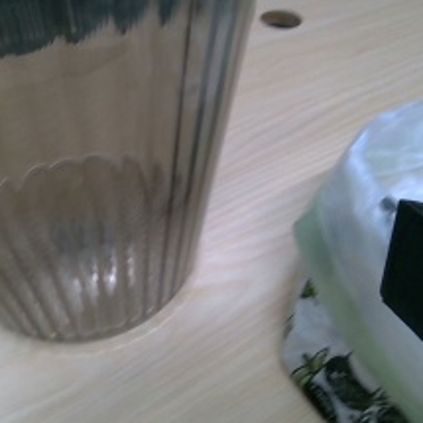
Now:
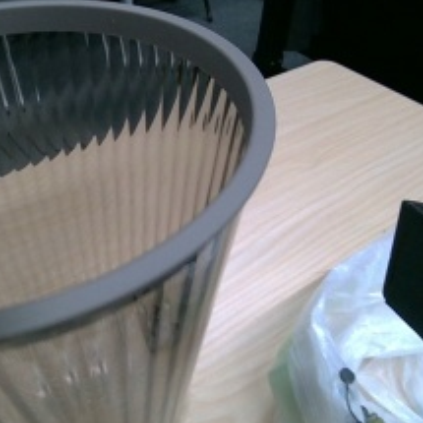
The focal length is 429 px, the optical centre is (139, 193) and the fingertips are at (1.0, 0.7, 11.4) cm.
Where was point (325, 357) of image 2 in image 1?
[365, 186]
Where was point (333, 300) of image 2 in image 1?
[373, 157]
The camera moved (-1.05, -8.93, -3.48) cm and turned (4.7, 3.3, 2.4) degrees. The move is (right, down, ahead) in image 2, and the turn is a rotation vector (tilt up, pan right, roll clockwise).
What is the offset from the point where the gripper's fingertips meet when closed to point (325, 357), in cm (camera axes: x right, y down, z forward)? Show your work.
In image 1: (365, 186)
Lens distortion: small
Corrected for the turn = (365, 186) rotated by (-4.7, -3.3, -2.4) degrees = (335, 212)
Disparity in y = 212 - 357 = -145 px
Pixels from centre = 212 - 193 = 19 px
Depth = (focal length * move down - pixels from centre * move ahead) / disparity = (429 * (-8.93) - 19 * (-3.48)) / (-145) = (-3830.97 - (-66.12)) / (-145) = -3764.85 / (-145) = 26.0 cm
Right of the camera = (x - centre x) * depth / focal length = (325 - 139) * 26.0 / 429 = 11.3 cm
Down from the camera = (y - centre y) * depth / focal length = (357 - 193) * 26.0 / 429 = 9.9 cm
From the fingertips = (right, down, depth) - fingertips = (11.3, 9.9, 26.0) - (1.0, 0.7, 11.4) = (10.3, 9.2, 14.6) cm
Between the fingers? no
